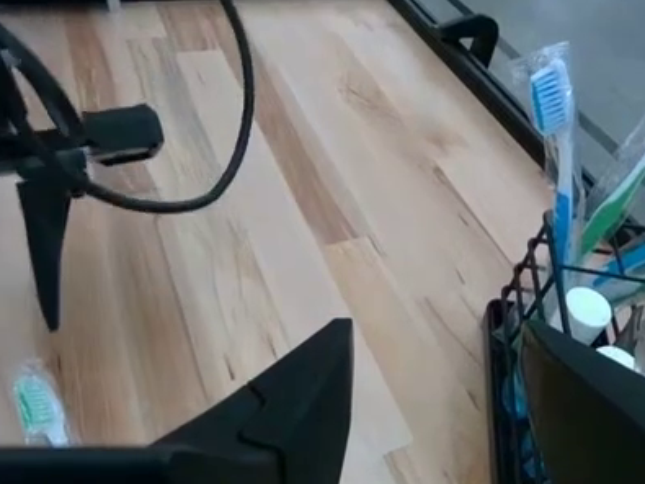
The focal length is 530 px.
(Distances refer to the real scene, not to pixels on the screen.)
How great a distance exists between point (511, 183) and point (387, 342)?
20.3 cm

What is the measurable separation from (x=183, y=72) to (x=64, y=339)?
0.283 m

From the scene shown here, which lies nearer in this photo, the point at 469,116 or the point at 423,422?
the point at 423,422

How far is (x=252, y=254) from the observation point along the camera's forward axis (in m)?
0.367

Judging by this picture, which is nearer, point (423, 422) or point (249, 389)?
point (249, 389)

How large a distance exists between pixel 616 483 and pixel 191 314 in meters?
0.292

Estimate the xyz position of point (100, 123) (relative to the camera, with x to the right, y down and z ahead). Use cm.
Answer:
(-10.2, -5.5, 26.1)

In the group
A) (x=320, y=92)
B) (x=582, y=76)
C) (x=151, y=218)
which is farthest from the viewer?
(x=582, y=76)

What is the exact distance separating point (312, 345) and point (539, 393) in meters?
0.040

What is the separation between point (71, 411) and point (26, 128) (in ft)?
0.465

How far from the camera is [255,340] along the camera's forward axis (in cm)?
32.3

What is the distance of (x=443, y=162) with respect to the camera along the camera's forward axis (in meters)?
0.455

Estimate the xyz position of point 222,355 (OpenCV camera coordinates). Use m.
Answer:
(-0.057, 0.066, 0.315)

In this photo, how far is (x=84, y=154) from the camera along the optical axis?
0.268 metres

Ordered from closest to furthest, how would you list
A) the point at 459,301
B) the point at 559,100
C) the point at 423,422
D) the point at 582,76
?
the point at 559,100 < the point at 423,422 < the point at 459,301 < the point at 582,76

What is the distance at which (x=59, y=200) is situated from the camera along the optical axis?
26.3 centimetres

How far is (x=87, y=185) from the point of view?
265 mm

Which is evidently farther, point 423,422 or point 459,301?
point 459,301

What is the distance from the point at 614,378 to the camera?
71mm

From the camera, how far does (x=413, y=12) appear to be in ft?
2.008

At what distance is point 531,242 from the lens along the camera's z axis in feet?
0.949

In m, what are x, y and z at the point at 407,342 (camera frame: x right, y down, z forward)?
(0.054, 0.063, 0.330)
